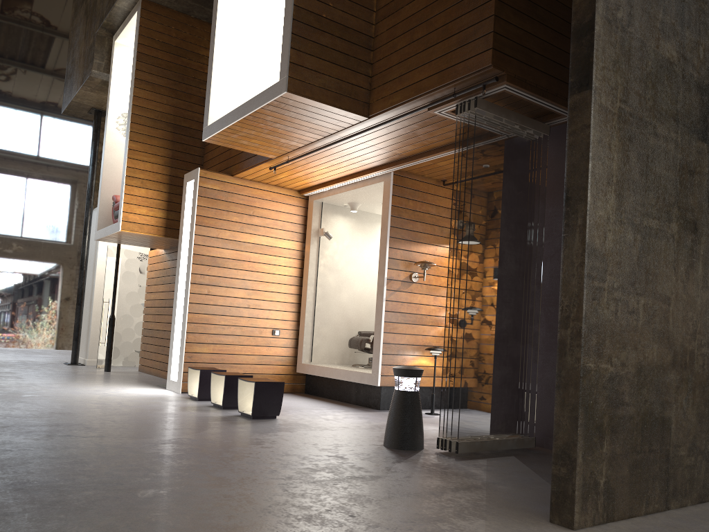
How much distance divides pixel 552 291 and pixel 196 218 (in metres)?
4.91

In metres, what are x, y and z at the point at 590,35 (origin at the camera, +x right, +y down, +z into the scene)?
(1.28, -1.42, 3.33)

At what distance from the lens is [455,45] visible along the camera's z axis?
5099 mm

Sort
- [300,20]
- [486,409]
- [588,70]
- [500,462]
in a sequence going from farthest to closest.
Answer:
[300,20] > [486,409] > [500,462] > [588,70]

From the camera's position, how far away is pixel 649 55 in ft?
11.9

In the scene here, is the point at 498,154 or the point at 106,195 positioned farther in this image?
the point at 106,195

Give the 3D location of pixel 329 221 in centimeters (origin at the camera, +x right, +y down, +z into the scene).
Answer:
(-38, -116, 943)

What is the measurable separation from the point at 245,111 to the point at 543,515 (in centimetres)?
467

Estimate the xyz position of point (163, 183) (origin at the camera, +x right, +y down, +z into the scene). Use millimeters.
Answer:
(-2914, -1726, 9335)

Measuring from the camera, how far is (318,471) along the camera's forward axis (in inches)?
162

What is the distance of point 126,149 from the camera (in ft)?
29.7

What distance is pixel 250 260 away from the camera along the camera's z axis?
885cm

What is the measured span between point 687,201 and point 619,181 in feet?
2.48

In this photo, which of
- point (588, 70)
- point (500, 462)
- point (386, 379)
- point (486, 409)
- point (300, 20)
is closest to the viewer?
point (588, 70)

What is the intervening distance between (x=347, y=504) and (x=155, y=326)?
328 inches

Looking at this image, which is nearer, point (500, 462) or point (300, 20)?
point (500, 462)

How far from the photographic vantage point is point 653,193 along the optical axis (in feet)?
11.9

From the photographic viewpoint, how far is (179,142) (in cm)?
947

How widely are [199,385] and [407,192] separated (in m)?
3.55

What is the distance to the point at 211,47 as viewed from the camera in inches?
282

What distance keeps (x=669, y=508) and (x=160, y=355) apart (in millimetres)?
8605

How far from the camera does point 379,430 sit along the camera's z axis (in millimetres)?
6113

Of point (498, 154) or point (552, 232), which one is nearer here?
point (498, 154)
